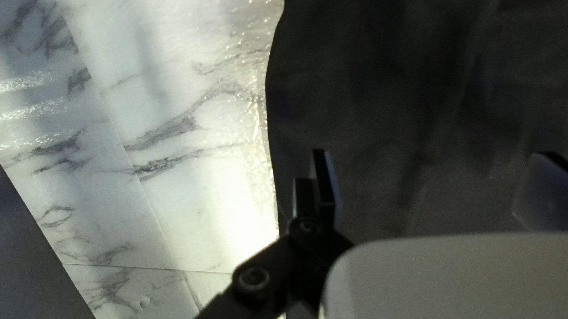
### How far does the camera sit from the spot at (9, 71)?
A. 44.3 cm
B. 14.9 cm
C. 25.7 cm
D. 76.2 cm
C

### Say how much deeper the spot at (203, 188) sits than the spot at (334, 104).
A. 6.4 cm
B. 4.0 cm
A

### Estimate depth: the spot at (448, 129).
A. 86.5 cm
B. 29.6 cm
C. 17.3 cm
D. 50.6 cm
C

### If you measured from the camera, how much farther would the spot at (296, 143) be than the spot at (410, 293)?
A. 12.8 cm
B. 20.6 cm
A

